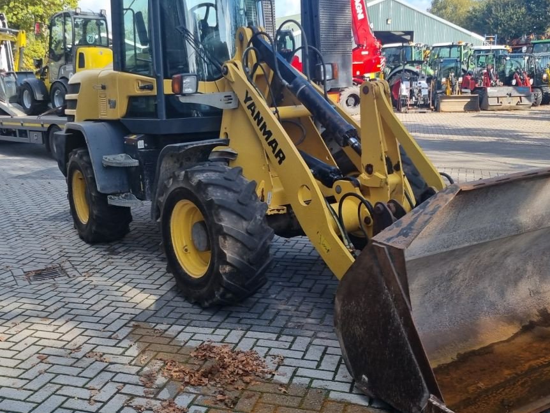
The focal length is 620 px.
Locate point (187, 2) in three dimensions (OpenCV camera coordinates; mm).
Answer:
(-825, -1926, 5871)

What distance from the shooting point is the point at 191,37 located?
19.3ft

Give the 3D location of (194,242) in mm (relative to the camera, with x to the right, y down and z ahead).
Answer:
(-659, 299, 5062)

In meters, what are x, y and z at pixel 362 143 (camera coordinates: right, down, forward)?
(0.63, -0.45, 4.55)

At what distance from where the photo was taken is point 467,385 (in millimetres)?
3468

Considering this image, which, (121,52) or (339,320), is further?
(121,52)

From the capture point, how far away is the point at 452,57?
2918cm

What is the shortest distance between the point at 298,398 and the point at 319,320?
1188mm

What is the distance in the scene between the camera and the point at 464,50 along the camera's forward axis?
28863 millimetres

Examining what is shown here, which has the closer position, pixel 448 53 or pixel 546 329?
pixel 546 329

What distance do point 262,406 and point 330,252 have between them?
1209 millimetres

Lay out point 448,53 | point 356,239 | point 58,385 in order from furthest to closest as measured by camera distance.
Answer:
point 448,53
point 356,239
point 58,385

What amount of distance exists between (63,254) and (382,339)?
15.1ft

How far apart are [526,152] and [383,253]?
11.4 meters

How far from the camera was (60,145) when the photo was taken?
24.3 feet

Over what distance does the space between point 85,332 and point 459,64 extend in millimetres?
26391

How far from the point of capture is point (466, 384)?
11.4ft

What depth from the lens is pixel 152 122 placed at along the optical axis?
610cm

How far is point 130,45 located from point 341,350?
4118 millimetres

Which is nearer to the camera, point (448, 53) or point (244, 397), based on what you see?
point (244, 397)

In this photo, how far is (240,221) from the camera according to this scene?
15.0 feet

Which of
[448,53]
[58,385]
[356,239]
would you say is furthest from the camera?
[448,53]

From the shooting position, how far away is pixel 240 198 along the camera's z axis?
4.65 m
